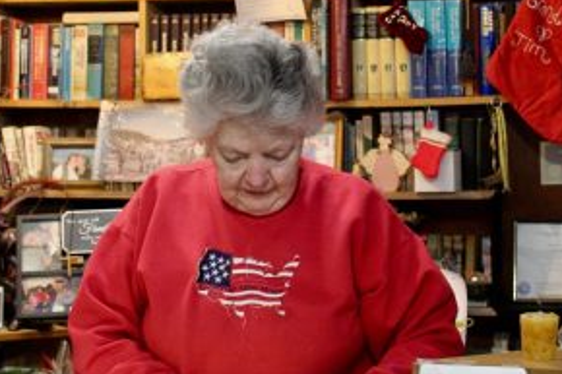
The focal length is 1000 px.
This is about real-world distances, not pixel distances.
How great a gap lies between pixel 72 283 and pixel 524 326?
2.56 m

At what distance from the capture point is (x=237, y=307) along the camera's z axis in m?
1.77

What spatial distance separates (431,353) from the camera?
5.88 feet

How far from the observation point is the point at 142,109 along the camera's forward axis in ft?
13.1

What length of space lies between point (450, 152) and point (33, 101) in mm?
1691

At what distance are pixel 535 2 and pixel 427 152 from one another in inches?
26.6

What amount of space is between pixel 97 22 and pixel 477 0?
5.06 feet

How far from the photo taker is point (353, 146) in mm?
3896

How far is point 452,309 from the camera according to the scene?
73.9 inches

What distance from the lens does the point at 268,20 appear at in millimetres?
3843

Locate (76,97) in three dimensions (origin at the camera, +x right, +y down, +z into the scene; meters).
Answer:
(-0.83, -0.36, 4.09)

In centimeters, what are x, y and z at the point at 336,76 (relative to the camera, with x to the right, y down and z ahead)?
(21, -42, 379)

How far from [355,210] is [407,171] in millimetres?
1994

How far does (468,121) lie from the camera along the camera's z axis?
380cm

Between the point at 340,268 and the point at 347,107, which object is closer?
the point at 340,268

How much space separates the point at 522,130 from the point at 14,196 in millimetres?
2001

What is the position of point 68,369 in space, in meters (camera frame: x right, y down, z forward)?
(-0.73, 0.63, 3.55)

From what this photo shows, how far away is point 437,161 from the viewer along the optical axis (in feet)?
12.1

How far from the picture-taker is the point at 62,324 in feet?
11.8

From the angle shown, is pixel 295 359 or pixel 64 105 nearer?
pixel 295 359
